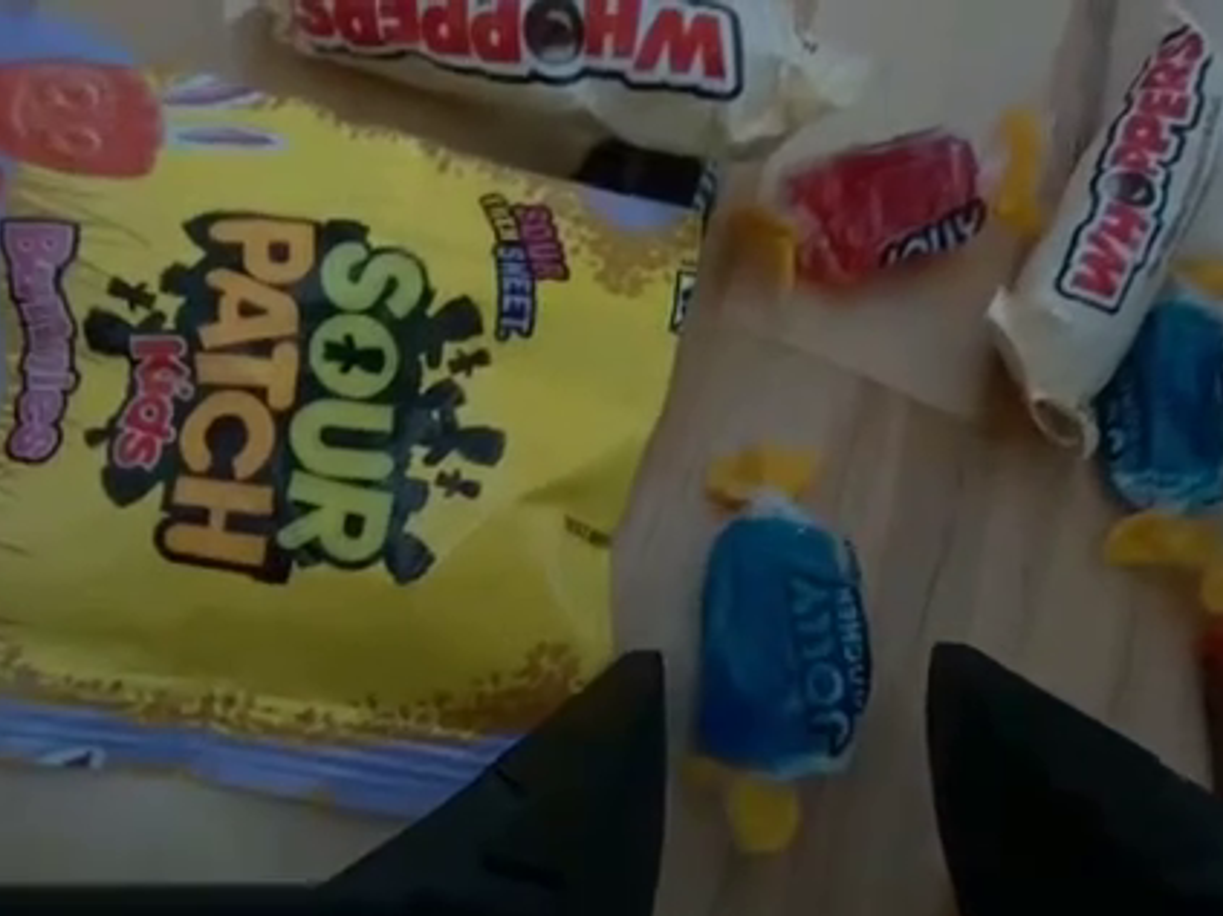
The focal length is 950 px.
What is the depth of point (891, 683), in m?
0.122
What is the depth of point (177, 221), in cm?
9.6
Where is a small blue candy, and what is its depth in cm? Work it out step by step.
Location: (782, 590)
Edges: (780, 779), (792, 507)
Size in pixels = √((792 − 780)² + (779 − 507)²) = 272 px
Physical size ≈ 3.3 cm
Distance = focal length × physical size ÷ size in pixels = 950 × 3.3 ÷ 272 = 11.5 cm
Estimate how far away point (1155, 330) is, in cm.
13.9
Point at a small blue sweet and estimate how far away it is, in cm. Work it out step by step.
Location: (1169, 403)
Edges: (1168, 299), (1168, 510)
Size in pixels = 510 − 299 = 211 px
Physical size ≈ 3.2 cm
Distance = focal length × physical size ÷ size in pixels = 950 × 3.2 ÷ 211 = 14.4 cm
